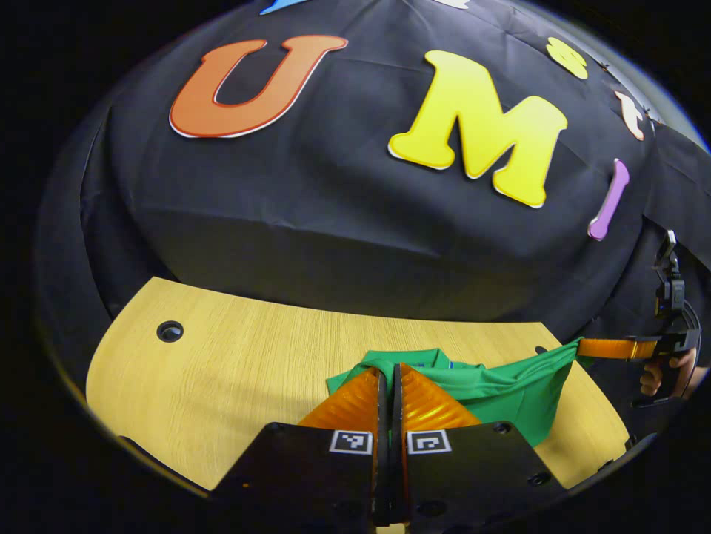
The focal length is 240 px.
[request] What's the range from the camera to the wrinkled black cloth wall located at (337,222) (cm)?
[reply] 36.7
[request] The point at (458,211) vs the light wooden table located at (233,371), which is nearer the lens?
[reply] light wooden table located at (233,371)
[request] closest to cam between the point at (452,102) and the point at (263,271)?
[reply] point at (452,102)
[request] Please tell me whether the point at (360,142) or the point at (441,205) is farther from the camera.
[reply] point at (441,205)
